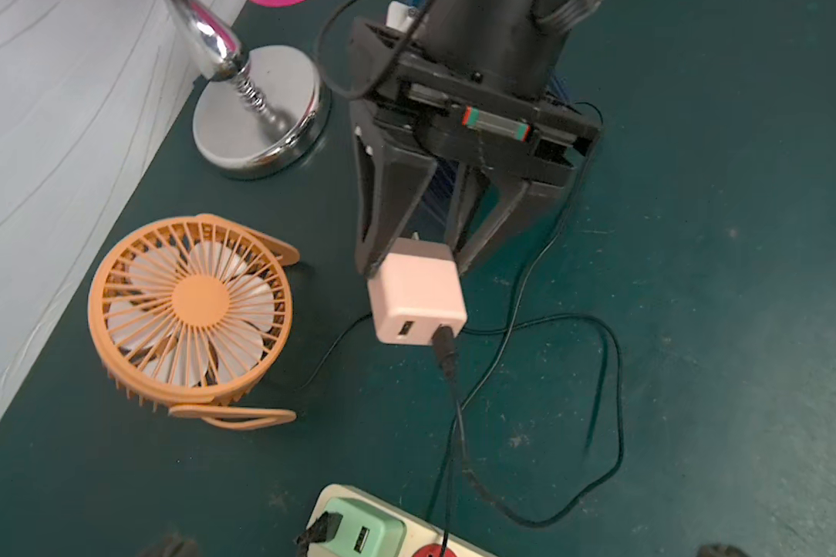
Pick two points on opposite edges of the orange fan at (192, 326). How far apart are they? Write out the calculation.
True size ~ 13.5 cm
Edges: (190, 417), (195, 217)
Size in the image = sqrt((195 - 190)**2 + (417 - 217)**2) = 200 px
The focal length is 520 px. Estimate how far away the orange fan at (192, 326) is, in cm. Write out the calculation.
Depth = focal length * true size / size in the image = 520 * 13.5 / 200 = 35.1 cm
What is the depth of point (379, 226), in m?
0.216
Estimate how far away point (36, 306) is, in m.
0.485
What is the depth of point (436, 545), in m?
0.324
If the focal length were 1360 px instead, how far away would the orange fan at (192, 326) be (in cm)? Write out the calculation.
Depth = focal length * true size / size in the image = 1360 * 13.5 / 200 = 91.8 cm
